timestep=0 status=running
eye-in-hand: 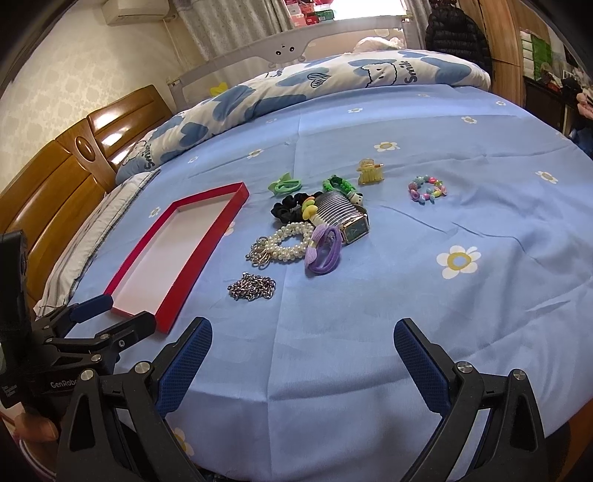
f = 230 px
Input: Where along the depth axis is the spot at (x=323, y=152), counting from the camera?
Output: 0.429 metres
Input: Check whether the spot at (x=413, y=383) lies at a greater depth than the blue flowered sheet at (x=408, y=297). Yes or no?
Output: No
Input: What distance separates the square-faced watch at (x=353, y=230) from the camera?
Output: 0.244 metres
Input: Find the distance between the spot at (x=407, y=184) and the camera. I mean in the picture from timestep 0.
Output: 0.291 metres
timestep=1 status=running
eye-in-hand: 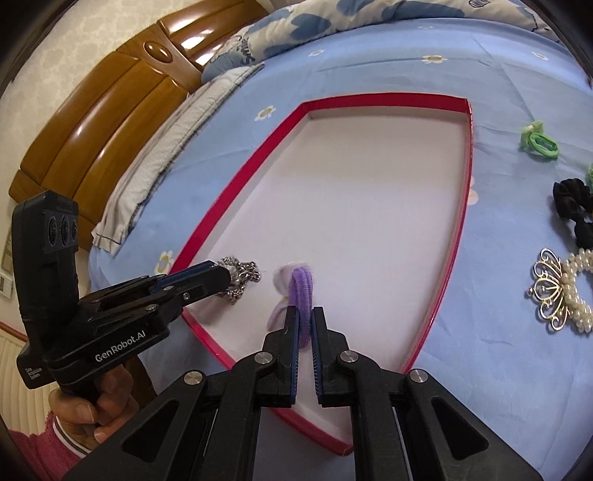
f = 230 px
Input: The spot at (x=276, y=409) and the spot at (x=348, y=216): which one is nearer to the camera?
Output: The spot at (x=276, y=409)
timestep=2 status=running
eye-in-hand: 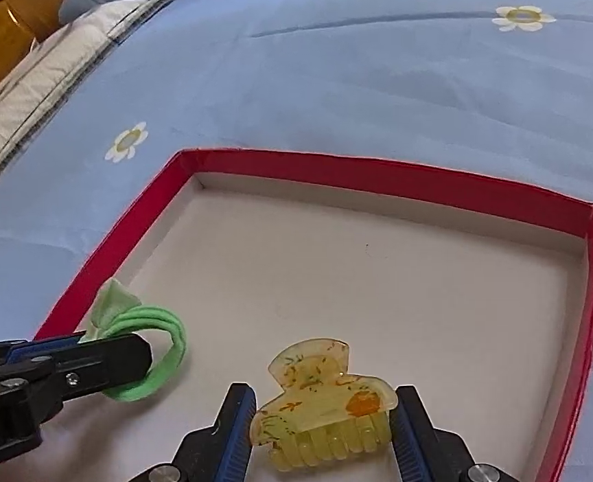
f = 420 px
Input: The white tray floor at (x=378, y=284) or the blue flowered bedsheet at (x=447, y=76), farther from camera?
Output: The blue flowered bedsheet
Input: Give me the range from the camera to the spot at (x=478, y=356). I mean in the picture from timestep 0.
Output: 0.121 metres
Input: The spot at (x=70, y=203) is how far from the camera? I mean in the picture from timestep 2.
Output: 0.304 metres
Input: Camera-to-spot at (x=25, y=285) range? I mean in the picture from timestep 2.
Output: 0.261 metres
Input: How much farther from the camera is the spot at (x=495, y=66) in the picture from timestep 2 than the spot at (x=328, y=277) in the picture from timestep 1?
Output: 0.062 metres
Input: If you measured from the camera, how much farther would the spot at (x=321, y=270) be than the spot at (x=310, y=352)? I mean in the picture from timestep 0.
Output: 0.055 metres
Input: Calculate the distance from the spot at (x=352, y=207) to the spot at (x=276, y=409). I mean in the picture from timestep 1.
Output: 0.146 metres
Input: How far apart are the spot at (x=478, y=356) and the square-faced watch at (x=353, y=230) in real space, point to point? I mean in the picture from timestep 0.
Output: 0.177 metres
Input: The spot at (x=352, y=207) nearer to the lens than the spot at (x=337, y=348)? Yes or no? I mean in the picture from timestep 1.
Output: No
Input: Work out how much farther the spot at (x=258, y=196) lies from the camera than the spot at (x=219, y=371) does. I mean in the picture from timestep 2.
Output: 0.057 metres
